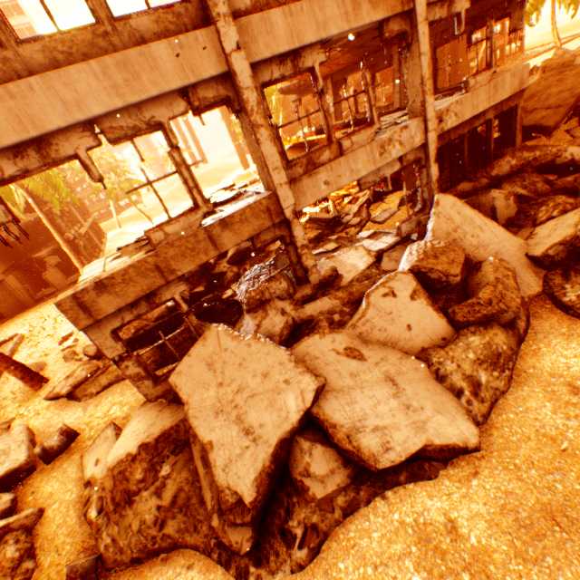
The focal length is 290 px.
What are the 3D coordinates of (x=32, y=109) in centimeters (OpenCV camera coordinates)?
(-385, -270, 433)

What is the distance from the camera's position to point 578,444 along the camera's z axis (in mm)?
4375

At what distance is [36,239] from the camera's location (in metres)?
30.2

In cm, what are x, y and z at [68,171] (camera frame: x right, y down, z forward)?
(-3467, -1850, 4538)

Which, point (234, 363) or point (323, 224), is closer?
point (234, 363)

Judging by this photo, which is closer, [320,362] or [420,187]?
[320,362]

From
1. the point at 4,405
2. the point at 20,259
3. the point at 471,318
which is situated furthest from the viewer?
the point at 20,259

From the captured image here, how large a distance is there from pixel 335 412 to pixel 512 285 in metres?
4.52

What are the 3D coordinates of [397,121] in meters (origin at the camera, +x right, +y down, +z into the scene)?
(3.46, -5.42, 9.35)

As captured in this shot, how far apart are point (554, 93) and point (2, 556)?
72.0ft

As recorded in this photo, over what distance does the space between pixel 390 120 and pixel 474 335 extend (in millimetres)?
8036

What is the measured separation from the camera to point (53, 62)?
438 cm

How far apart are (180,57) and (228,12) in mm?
1191

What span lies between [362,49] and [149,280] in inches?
547

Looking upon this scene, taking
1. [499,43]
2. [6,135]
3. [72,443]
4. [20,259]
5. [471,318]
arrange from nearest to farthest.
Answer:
[6,135] → [471,318] → [72,443] → [20,259] → [499,43]

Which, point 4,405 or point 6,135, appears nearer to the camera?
point 6,135

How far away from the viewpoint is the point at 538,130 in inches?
455

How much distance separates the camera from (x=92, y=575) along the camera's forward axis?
206 inches

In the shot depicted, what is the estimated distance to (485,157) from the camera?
33.9 feet

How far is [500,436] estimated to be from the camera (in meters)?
4.76

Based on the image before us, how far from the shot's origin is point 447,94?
407 inches

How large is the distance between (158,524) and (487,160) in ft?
45.7

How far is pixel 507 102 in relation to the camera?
9828mm
